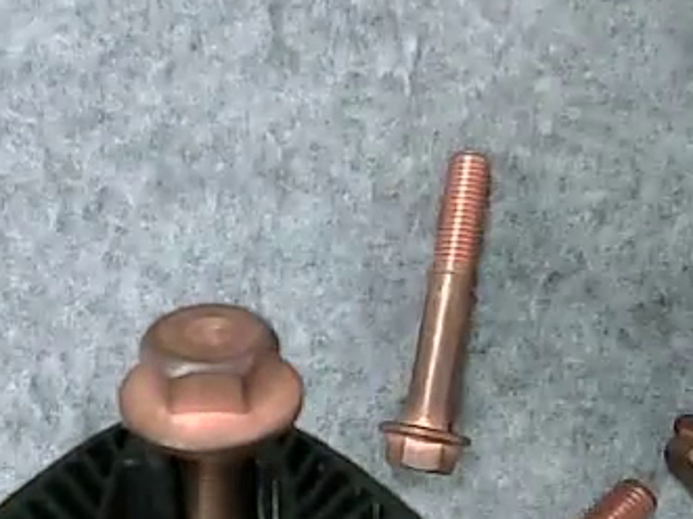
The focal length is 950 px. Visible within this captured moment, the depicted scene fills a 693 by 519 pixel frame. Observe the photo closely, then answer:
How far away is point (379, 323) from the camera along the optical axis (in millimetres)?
223

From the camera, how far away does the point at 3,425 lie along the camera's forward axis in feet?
0.704

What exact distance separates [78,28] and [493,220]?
0.109 meters

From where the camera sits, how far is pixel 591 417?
0.224m

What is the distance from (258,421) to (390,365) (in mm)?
105

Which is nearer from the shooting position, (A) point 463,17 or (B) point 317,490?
(B) point 317,490

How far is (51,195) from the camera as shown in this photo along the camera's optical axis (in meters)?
0.220

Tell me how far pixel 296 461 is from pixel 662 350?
0.428ft

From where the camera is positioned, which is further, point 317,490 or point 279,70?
point 279,70

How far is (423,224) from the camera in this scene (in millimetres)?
226

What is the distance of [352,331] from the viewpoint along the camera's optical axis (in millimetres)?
222

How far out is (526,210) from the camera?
0.228m

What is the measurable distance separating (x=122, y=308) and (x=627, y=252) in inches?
4.64

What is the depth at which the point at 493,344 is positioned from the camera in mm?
225

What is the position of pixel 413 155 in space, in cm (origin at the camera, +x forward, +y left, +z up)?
(22.8, -1.6, 2.4)

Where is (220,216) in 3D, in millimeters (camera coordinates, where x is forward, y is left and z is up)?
(223, 30, 10)

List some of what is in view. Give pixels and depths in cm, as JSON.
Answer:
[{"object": "held bolt", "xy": [208, 386], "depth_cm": 11.7}]
